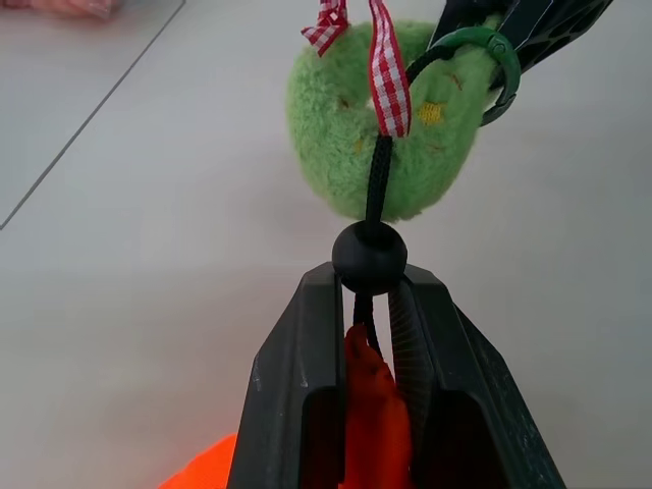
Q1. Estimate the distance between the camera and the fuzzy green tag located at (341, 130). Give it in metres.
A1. 0.089 m

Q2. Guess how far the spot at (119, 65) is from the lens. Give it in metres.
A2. 0.263 m

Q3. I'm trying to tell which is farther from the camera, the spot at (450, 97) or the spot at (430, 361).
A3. the spot at (450, 97)

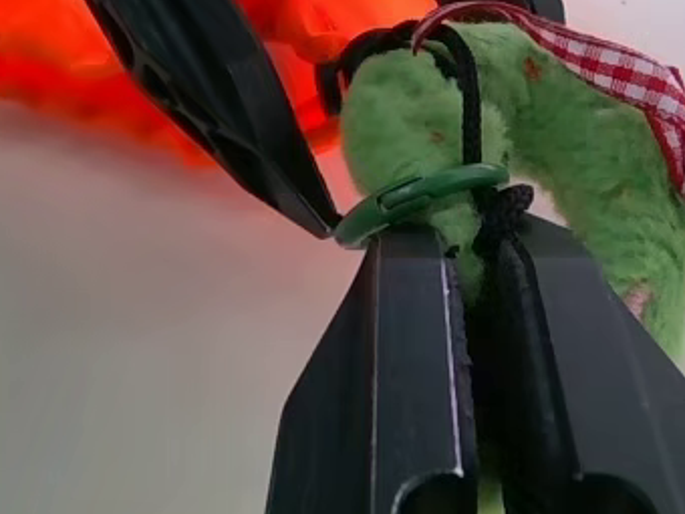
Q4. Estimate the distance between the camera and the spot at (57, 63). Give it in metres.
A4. 0.190 m

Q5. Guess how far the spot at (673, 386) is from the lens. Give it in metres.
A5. 0.066 m

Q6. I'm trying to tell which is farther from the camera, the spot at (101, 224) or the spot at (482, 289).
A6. the spot at (101, 224)

